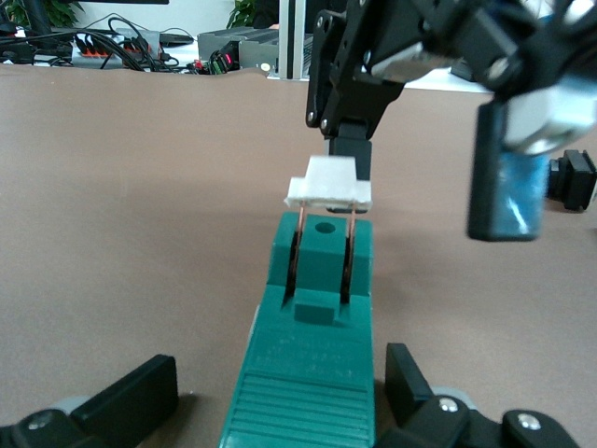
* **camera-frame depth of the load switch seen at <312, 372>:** 11.6 cm.
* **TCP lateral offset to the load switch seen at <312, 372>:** Right by 1.4 cm.
